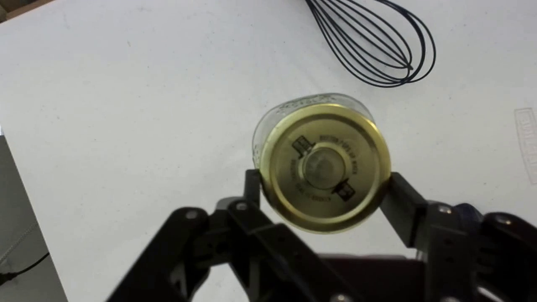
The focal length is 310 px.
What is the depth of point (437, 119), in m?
0.308
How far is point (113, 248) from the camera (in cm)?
37.4
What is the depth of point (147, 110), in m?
0.343
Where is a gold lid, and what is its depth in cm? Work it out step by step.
Pixel: (325, 167)
Edges: (262, 180), (389, 155)
Span in pixels = sqrt((389 - 262)**2 + (180 - 155)**2) = 129 px
Real span ~ 6.2 cm
Depth = focal length * real span / span in pixels = 310 * 6.2 / 129 = 14.9 cm
